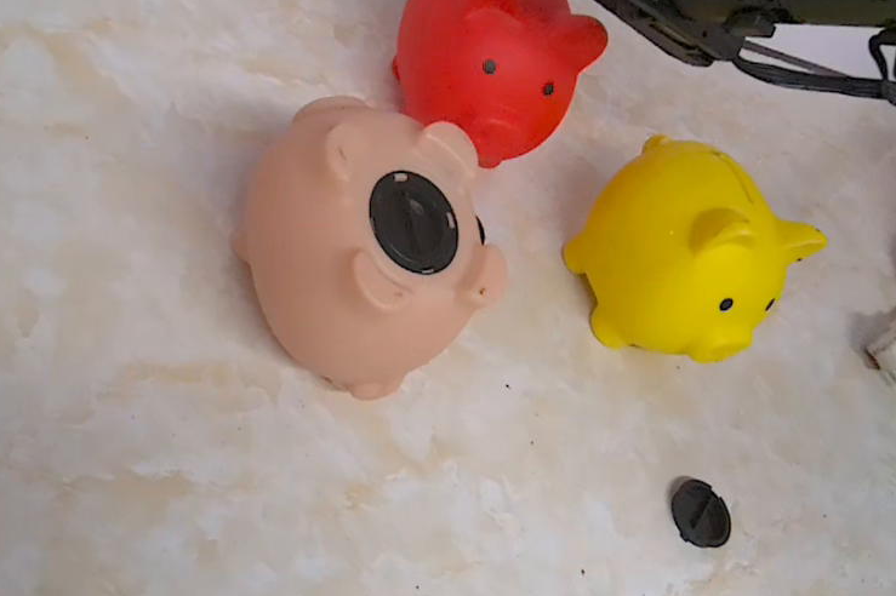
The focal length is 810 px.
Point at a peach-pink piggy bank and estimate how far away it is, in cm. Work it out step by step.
Pixel: (361, 240)
Edges: (271, 328), (467, 137)
Size in pixels = √((467 - 271)² + (328 - 137)²) = 274 px
Real size ≈ 11.4 cm
Depth = focal length × real size / size in pixels = 810 × 11.4 / 274 = 33.7 cm
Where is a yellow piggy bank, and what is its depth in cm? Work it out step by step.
Pixel: (684, 250)
Edges: (599, 198), (758, 322)
Size in pixels = √((758 - 599)² + (322 - 198)²) = 202 px
Real size ≈ 10.8 cm
Depth = focal length × real size / size in pixels = 810 × 10.8 / 202 = 43.3 cm
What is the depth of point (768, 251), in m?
0.426
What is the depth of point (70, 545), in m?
0.321
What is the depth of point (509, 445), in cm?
43.1
